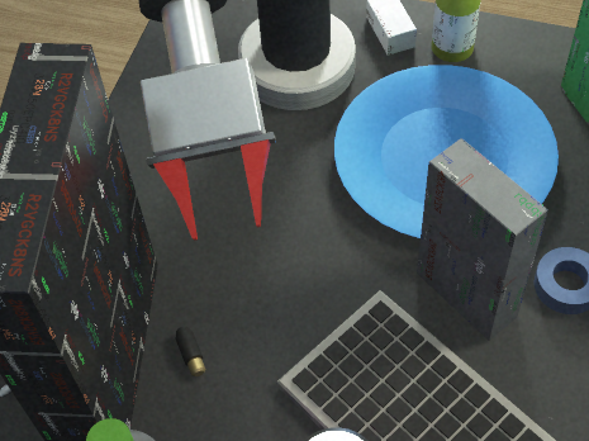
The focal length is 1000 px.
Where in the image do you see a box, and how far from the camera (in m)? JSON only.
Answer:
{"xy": [57, 251], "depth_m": 0.652}

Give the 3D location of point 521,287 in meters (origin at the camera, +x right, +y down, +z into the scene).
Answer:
(0.194, 0.057, 0.860)

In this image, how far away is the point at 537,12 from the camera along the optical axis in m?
2.40

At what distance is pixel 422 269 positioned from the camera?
0.93 m

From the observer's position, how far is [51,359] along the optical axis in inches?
26.59

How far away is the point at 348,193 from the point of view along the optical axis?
39.44 inches

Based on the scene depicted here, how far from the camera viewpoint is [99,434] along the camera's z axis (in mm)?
680

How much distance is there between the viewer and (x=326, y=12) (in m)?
1.00

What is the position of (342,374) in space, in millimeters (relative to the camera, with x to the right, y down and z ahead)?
(42, 134, 875)

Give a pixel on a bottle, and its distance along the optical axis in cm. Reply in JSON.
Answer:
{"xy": [456, 12], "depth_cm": 102.9}

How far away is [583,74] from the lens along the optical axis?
1.01 meters

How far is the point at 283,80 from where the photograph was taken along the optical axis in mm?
1042
